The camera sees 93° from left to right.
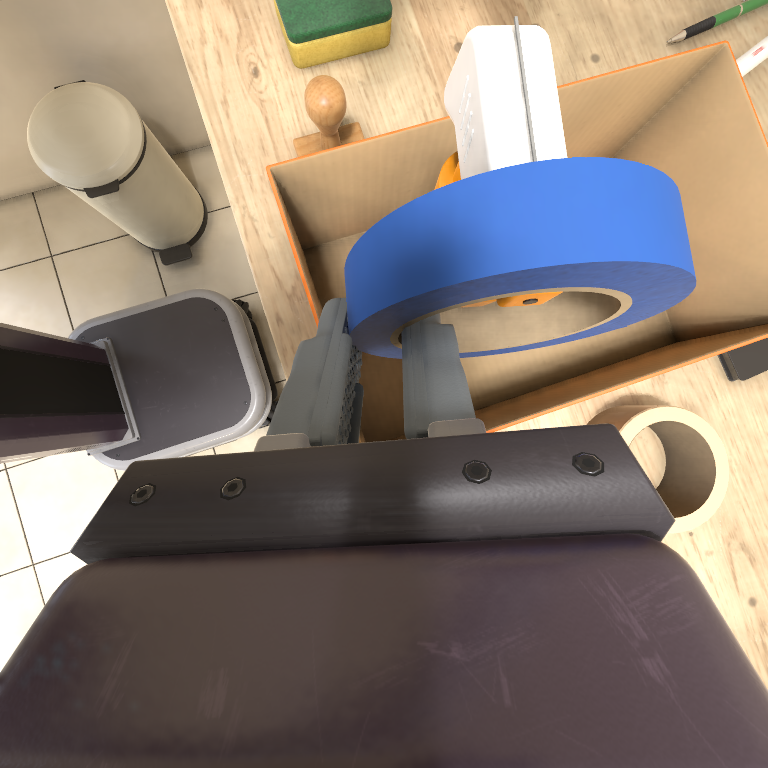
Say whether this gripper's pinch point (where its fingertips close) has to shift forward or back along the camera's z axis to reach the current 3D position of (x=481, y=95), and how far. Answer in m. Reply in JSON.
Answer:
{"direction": "back", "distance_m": 0.043}

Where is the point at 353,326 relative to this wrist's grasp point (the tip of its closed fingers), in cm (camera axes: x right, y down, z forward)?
(-1.0, 0.7, -3.4)

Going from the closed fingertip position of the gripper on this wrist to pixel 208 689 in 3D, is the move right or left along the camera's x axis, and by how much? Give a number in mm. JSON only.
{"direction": "left", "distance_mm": 20}

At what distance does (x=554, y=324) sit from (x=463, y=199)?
0.092 metres

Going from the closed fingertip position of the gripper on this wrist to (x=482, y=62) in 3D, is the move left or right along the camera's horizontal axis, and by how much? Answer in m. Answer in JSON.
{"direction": "right", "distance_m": 0.030}

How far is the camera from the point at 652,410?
0.951ft

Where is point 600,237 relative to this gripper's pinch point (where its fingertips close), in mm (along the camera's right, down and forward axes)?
(48, -7, -70)

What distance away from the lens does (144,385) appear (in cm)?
90.8

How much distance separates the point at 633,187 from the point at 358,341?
90mm

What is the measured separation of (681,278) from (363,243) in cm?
8.6

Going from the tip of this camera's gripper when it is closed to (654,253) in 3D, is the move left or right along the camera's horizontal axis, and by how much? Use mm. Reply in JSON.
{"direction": "right", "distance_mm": 62}

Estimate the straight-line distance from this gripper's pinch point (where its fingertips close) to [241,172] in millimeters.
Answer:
277

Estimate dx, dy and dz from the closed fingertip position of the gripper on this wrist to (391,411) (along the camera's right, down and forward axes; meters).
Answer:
(0.007, 0.049, 0.170)

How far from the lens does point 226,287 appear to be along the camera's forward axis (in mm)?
1180

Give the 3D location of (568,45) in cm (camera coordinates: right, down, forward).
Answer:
(18.1, -33.2, 35.8)

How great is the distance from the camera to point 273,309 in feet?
1.068

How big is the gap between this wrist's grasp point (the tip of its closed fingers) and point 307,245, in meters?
0.207

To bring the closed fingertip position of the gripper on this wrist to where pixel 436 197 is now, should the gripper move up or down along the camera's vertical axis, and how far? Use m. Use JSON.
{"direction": "up", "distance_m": 0.021}

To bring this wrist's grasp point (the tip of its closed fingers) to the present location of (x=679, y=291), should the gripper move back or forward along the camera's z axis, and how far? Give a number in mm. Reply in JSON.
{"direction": "back", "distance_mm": 45}

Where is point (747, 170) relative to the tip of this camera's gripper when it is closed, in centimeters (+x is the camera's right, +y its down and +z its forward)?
(24.7, -12.0, 9.6)
